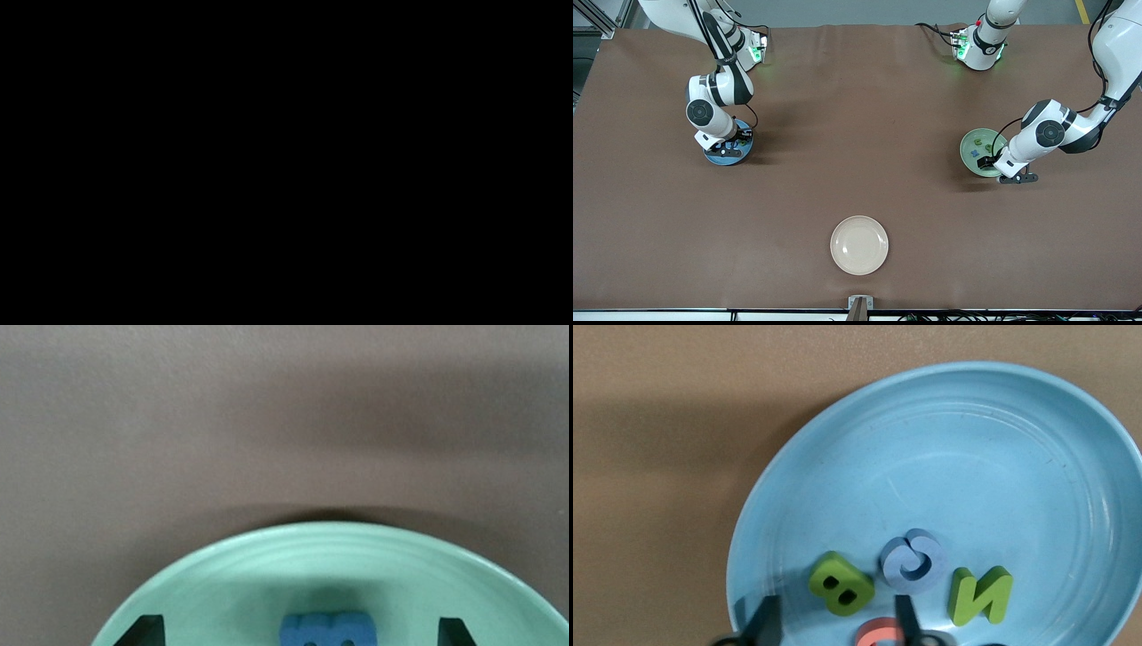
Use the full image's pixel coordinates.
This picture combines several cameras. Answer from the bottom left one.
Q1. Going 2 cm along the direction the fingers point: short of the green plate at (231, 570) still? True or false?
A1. false

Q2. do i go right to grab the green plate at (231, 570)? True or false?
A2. false

